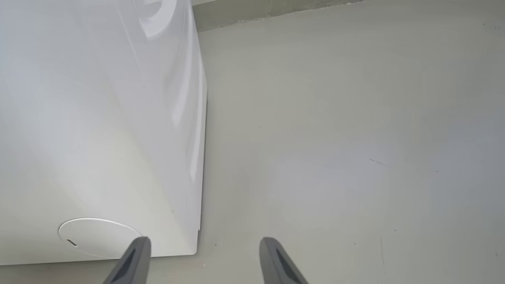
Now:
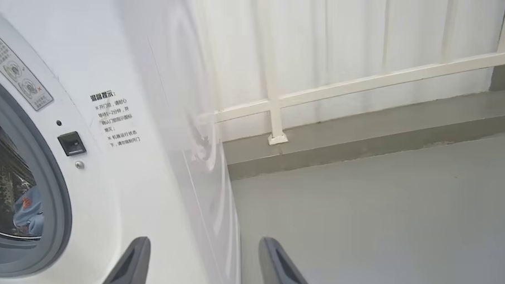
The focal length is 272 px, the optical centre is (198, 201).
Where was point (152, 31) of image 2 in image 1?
out of view
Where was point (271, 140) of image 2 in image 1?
out of view
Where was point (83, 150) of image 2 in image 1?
out of view
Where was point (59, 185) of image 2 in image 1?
out of view
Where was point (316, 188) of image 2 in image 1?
[310, 37]
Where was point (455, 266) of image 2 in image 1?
[478, 125]
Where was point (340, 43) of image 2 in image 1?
out of view
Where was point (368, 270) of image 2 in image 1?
[368, 130]
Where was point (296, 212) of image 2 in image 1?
[282, 66]
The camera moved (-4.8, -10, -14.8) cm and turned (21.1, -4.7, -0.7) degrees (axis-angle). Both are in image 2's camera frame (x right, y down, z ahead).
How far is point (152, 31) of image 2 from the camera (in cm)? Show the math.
Match in image 1: out of view, so can't triangulate
Estimated depth ≈ 23.8 cm
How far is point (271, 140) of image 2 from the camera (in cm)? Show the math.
Match in image 1: out of view, so can't triangulate
Estimated depth ≈ 104.1 cm
